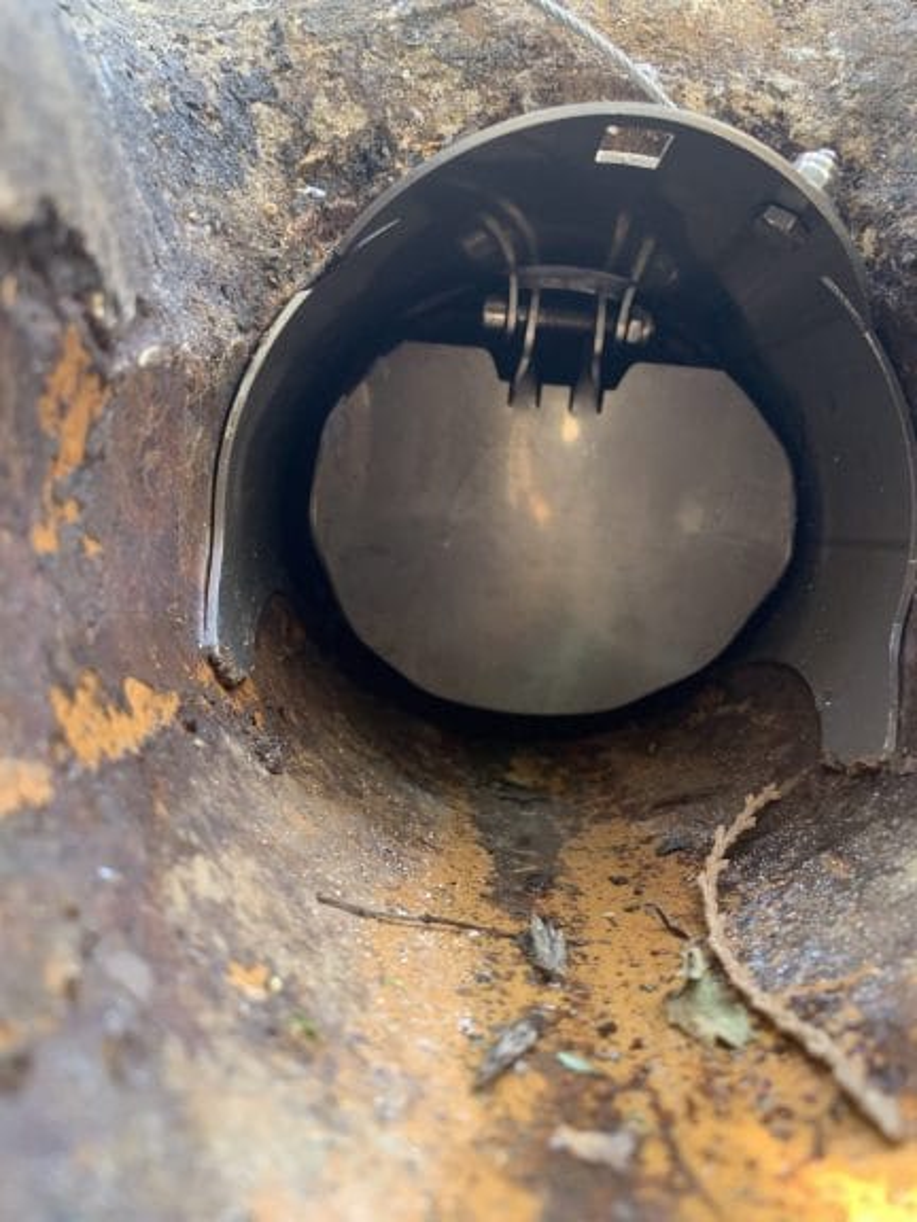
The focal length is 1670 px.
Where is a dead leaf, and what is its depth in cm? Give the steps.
Position in the image: (707, 1004)
Endpoints: (684, 955), (737, 1046)
Size in pixels = √((737 - 684)² + (1046 - 955)²) = 105 px
Real size ≈ 2.4 cm
Depth = focal length × real size / size in pixels = 1670 × 2.4 / 105 = 38.2 cm
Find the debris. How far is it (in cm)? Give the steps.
Position in the image: (771, 1004)
Endpoints: (716, 830), (890, 1140)
Size in pixels = √((890 - 716)² + (1140 - 830)²) = 355 px
Real size ≈ 7.5 cm
Depth = focal length × real size / size in pixels = 1670 × 7.5 / 355 = 35.3 cm
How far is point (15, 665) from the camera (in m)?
0.334
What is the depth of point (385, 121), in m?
0.514
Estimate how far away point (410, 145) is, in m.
0.515
